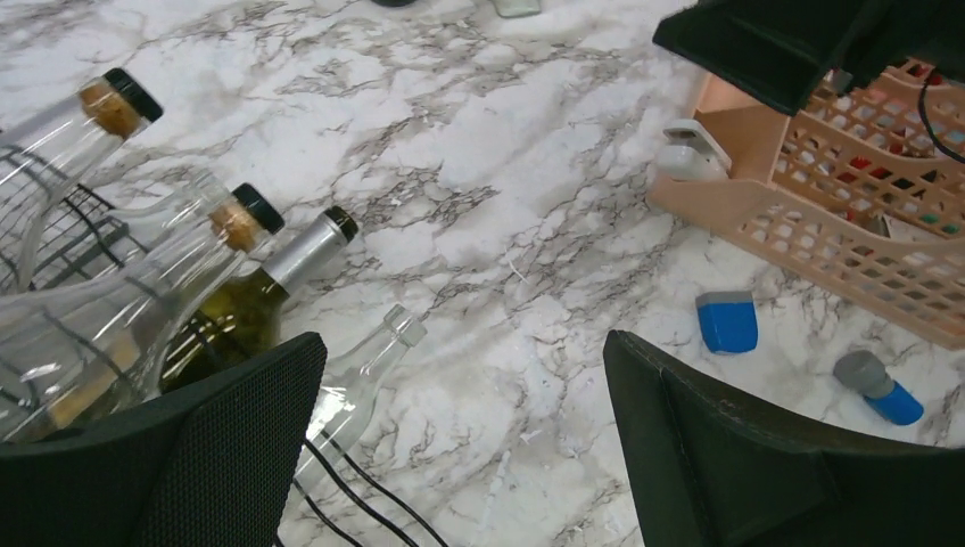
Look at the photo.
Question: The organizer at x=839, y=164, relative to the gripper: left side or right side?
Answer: Right.

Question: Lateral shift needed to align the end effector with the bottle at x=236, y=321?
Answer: 15.4 cm left or so.

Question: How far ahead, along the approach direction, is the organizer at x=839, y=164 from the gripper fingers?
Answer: Looks like 27.0 cm.

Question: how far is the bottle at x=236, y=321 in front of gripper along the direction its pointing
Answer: 10.2 cm ahead.

